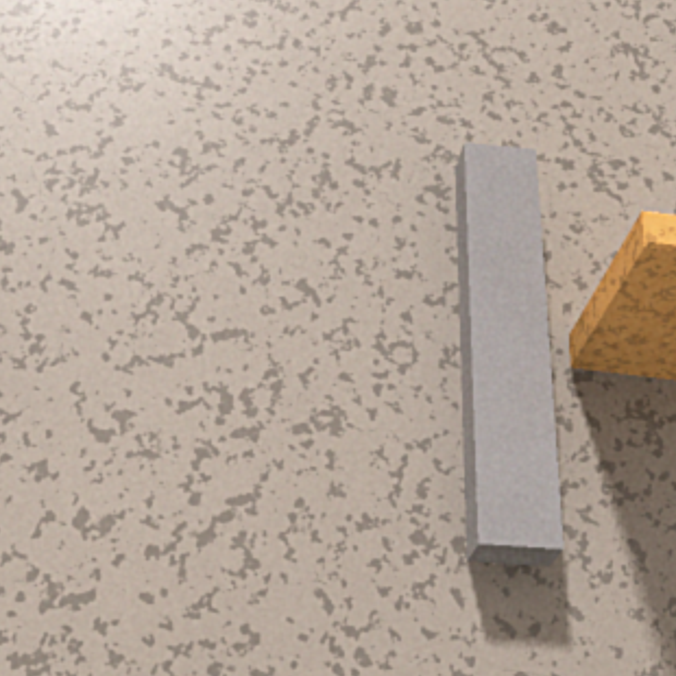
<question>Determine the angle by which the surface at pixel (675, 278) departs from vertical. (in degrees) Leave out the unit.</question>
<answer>0</answer>
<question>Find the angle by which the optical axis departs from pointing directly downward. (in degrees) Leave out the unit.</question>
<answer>29</answer>
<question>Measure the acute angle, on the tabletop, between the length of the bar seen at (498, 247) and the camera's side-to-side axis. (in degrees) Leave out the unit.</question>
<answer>89</answer>
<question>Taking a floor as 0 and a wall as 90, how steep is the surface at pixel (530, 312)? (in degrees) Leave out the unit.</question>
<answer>0</answer>
